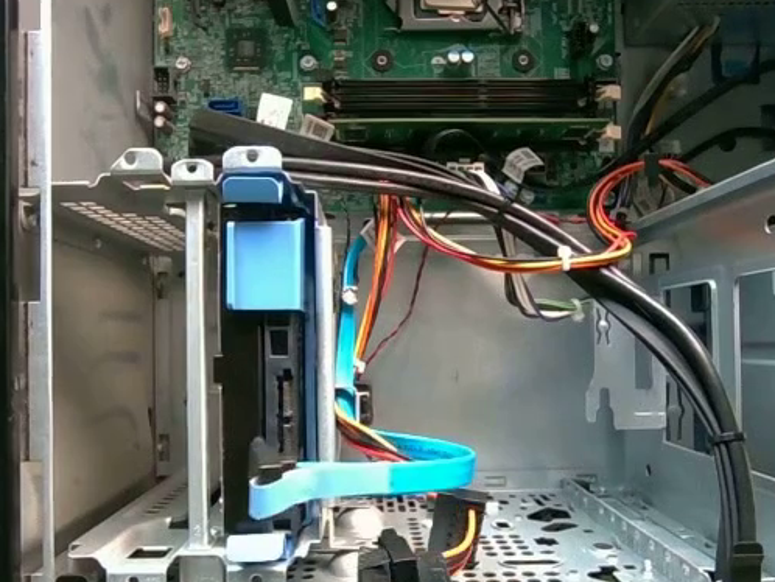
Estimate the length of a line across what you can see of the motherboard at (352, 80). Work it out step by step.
Real size ≈ 23.6 cm
Opposite edges: (154, 80), (615, 80)
Apparent size = 615 - 154 = 461 px
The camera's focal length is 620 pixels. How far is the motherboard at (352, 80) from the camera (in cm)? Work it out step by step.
Depth = focal length · real size / apparent size = 620 · 23.6 / 461 = 31.7 cm
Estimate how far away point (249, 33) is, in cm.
32.1
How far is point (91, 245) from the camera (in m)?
0.254
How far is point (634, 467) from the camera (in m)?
0.313
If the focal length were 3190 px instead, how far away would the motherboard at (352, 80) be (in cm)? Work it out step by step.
Depth = focal length · real size / apparent size = 3190 · 23.6 / 461 = 163.3 cm
